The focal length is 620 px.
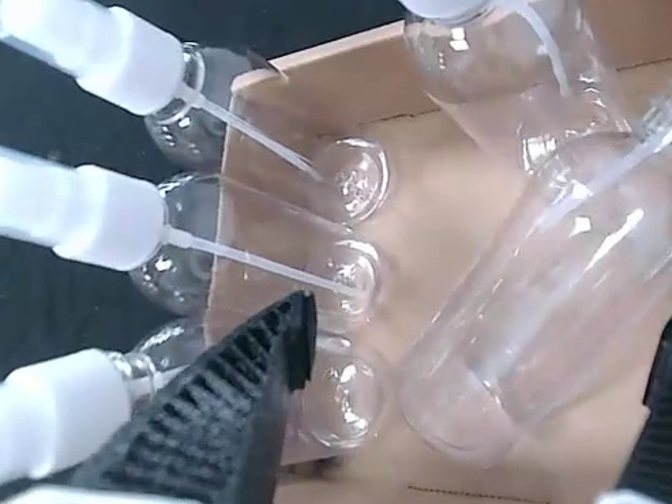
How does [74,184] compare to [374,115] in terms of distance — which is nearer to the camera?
[74,184]

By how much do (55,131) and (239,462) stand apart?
1.211ft

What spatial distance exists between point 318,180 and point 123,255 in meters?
0.109

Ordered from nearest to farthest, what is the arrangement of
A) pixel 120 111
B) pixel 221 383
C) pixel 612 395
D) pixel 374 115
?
1. pixel 221 383
2. pixel 612 395
3. pixel 374 115
4. pixel 120 111

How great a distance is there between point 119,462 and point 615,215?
117mm

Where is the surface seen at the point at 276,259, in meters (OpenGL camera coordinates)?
(-0.020, -0.002, -0.208)

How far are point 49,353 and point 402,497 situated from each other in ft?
0.763

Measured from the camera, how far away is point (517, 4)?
11.6 centimetres

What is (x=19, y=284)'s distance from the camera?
38.8 centimetres

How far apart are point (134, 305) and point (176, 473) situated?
0.246 meters

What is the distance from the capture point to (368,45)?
203 mm

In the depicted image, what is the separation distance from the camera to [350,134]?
0.855 ft

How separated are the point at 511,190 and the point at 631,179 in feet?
0.249

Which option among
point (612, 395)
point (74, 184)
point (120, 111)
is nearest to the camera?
point (74, 184)

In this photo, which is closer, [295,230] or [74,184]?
[74,184]

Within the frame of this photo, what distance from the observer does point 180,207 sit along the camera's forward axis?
0.560 feet

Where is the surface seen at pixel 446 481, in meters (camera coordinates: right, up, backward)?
(0.038, -0.078, -0.212)

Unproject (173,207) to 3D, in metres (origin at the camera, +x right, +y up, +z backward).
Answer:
(-0.044, 0.012, -0.169)

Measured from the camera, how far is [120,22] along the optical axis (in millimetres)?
156

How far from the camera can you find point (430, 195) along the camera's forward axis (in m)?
0.236

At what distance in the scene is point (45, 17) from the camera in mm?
143

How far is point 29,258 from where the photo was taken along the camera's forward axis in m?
0.388

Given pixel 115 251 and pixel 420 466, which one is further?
pixel 420 466
